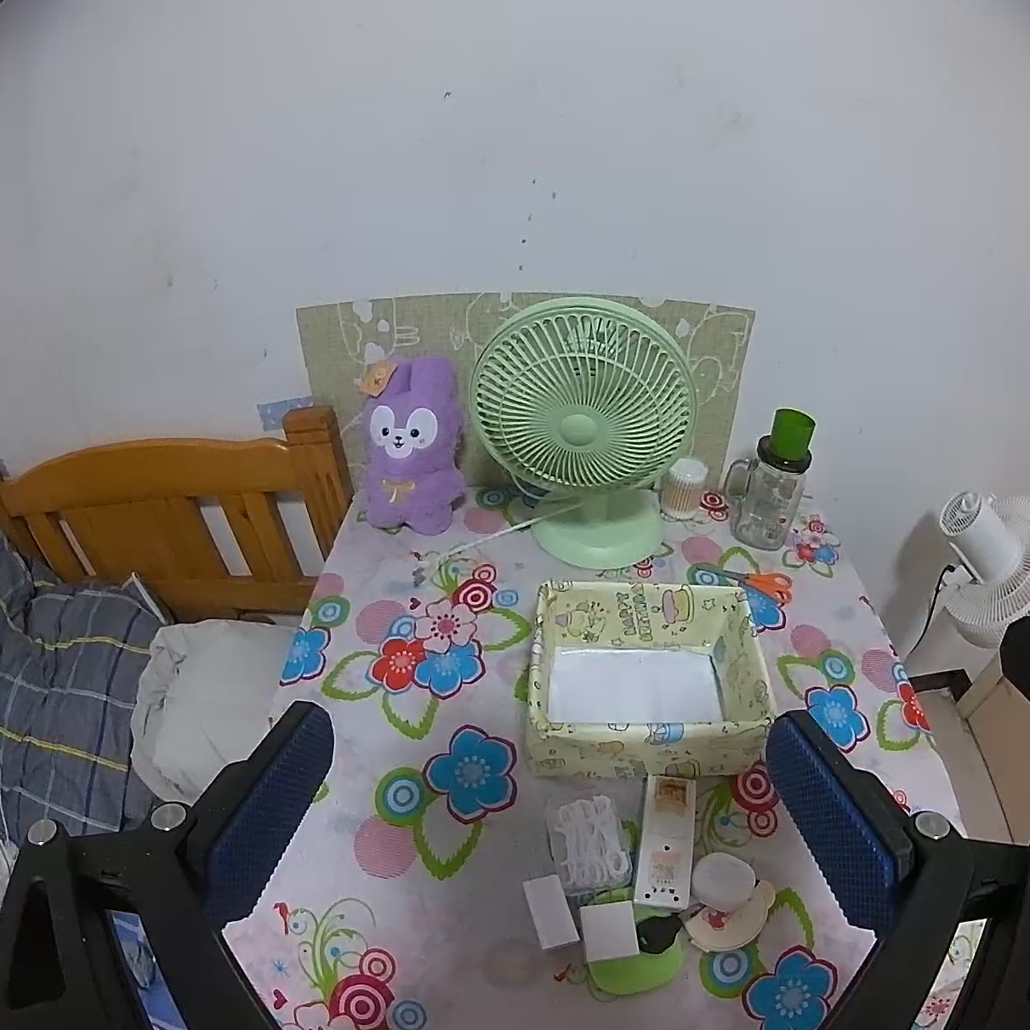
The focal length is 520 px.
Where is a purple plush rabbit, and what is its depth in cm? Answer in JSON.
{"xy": [410, 456], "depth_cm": 61.9}
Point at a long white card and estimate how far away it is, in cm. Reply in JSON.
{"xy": [663, 841], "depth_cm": 36.9}
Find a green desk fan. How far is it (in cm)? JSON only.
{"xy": [582, 429], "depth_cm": 46.4}
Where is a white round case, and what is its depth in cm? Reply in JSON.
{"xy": [722, 888], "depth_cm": 33.1}
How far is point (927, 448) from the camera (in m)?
0.717
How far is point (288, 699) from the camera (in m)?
0.485
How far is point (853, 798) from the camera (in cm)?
7.5
